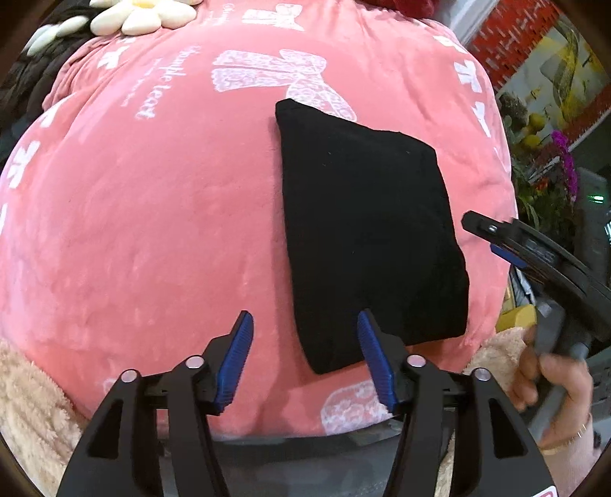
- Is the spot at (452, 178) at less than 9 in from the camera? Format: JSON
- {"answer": false}
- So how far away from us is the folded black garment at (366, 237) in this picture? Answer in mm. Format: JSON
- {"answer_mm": 214}
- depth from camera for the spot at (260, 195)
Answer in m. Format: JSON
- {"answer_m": 0.21}
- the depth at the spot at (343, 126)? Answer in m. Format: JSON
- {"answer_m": 0.25}
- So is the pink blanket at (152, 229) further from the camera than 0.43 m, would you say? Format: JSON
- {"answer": false}
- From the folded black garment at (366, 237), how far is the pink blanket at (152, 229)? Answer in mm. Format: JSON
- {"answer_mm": 193}
